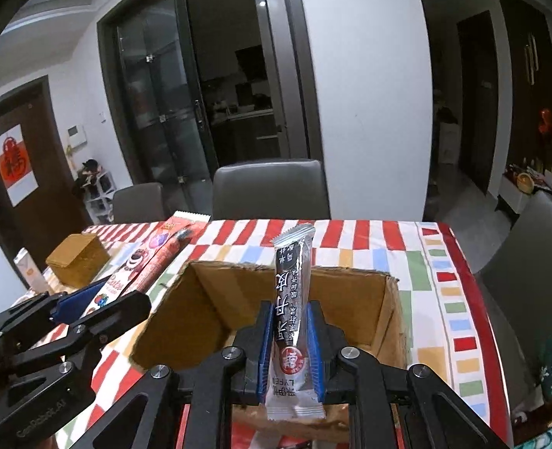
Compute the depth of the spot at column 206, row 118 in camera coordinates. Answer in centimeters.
around 141.3cm
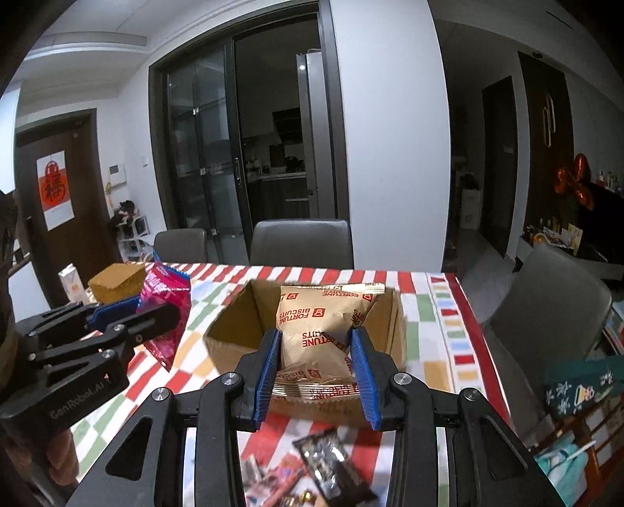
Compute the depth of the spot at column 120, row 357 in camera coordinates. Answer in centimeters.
around 7.3cm
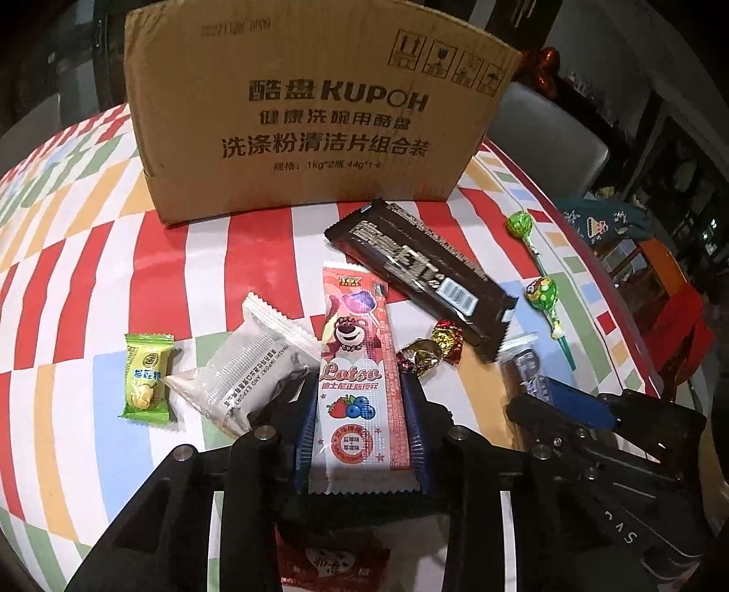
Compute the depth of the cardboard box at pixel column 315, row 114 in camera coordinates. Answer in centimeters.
around 12.6cm
